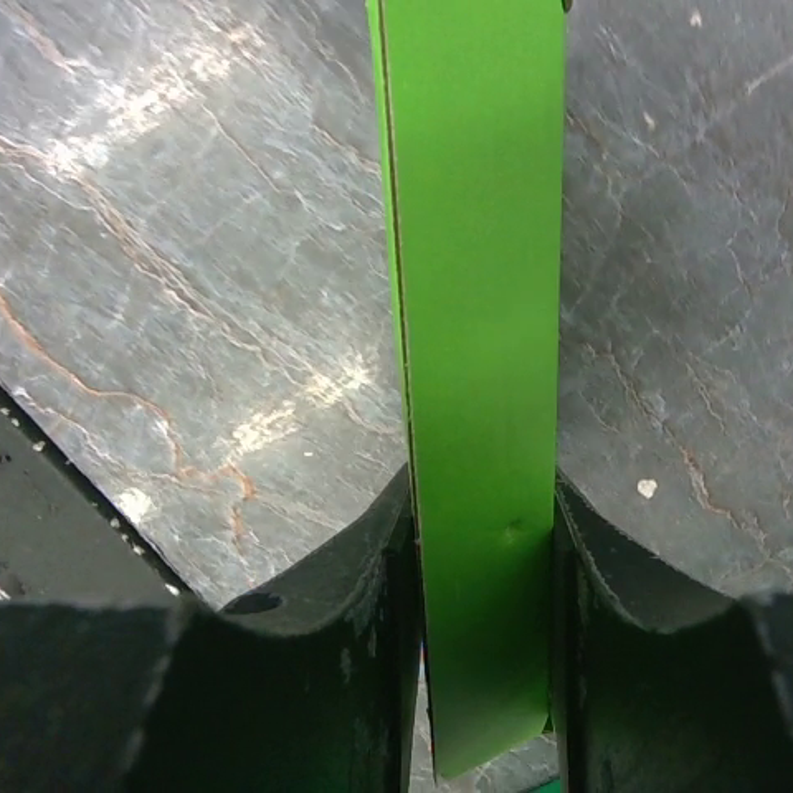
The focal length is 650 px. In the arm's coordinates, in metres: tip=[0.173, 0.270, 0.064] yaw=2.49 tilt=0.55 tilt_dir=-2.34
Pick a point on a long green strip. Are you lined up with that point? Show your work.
Long green strip: pixel (470, 73)
Spot straight below the gripper: (481, 476)
Offset right in the image ≈ -0.004 m
Offset up in the image ≈ 0.078 m
Image right, in the arm's axes = (cos(yaw), sin(yaw)) = (cos(2.49), sin(2.49)) = (-0.795, 0.606)
Image up, in the arm's axes = (-sin(yaw), cos(yaw)) = (-0.606, -0.795)
Move = offset right × image right + offset up × image up = -0.004 × (-0.795, 0.606) + 0.078 × (-0.606, -0.795) = (-0.044, -0.064) m
Target = tip + move = (0.173, 0.270) + (-0.044, -0.064) = (0.129, 0.206) m
Distance to move = √((-0.044)² + (-0.064)²) = 0.078 m
Lined up (within 0.02 m)? 0.078 ≥ 0.02, so no
